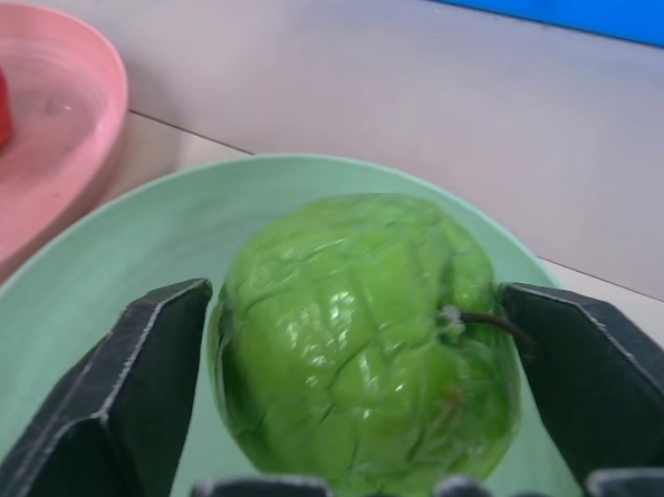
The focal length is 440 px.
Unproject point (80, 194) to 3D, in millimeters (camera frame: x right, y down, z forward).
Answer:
(-98, -21, 168)

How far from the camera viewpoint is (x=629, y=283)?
17.3cm

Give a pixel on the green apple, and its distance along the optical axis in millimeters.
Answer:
(367,342), 76 millimeters

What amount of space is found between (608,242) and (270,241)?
156mm

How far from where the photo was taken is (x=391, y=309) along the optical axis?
0.079 meters

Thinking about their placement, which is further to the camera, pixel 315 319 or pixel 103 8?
pixel 103 8

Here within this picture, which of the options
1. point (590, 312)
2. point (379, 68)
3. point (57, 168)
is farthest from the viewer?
point (379, 68)

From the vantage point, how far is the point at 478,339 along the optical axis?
84 millimetres

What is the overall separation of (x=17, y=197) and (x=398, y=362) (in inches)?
7.00

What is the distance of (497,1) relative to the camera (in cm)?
26.0

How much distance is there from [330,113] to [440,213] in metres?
0.136

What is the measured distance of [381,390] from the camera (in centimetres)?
7.4

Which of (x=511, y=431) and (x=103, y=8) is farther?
(x=103, y=8)

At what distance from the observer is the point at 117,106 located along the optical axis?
19.5 cm

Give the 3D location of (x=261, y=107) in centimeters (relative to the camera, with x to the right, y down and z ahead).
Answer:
(-3.5, -7.1, 21.9)

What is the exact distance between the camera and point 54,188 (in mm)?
178

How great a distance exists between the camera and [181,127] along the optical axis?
0.686 ft
